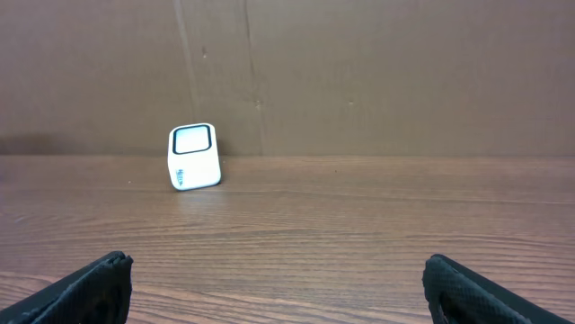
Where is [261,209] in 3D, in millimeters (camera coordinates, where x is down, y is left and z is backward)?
(77, 37, -465)

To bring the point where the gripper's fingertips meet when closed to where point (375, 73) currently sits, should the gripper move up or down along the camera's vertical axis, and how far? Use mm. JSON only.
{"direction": "up", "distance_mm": 199}

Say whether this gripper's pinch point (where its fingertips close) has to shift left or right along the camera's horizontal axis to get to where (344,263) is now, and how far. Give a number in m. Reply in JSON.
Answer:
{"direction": "right", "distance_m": 0.071}

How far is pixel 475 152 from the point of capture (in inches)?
22.55

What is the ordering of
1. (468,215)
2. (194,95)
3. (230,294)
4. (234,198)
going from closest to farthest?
(230,294) → (468,215) → (234,198) → (194,95)

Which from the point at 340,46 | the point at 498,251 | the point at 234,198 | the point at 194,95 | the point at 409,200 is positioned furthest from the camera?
the point at 194,95

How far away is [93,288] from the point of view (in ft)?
0.24

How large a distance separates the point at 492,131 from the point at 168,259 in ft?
1.98

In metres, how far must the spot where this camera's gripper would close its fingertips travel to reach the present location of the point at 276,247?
0.30

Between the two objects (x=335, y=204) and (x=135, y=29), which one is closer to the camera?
(x=335, y=204)

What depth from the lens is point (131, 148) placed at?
73.3 cm

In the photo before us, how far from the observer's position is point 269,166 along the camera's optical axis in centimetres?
61.2

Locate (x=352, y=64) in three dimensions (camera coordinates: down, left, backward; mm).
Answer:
(-182, -128, -548)

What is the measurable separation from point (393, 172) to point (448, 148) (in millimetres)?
140

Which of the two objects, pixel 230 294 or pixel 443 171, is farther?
pixel 443 171

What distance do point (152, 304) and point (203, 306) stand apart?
0.06 meters

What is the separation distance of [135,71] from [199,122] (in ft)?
0.58

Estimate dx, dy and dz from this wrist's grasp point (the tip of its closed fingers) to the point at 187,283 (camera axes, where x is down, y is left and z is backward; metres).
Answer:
(0.107, 0.113, -0.243)

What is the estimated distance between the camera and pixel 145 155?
72.2 cm

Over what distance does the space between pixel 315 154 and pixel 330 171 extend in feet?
0.28

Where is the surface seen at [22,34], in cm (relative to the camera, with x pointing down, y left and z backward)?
(-28.7, 59.9, -65.9)

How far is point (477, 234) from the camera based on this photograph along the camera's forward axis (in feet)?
1.22

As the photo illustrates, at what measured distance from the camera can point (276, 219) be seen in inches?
17.28

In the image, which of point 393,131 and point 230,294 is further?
point 393,131

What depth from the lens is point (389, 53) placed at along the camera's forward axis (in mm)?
528

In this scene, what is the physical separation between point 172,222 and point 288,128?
0.30 meters

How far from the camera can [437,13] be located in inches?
19.21
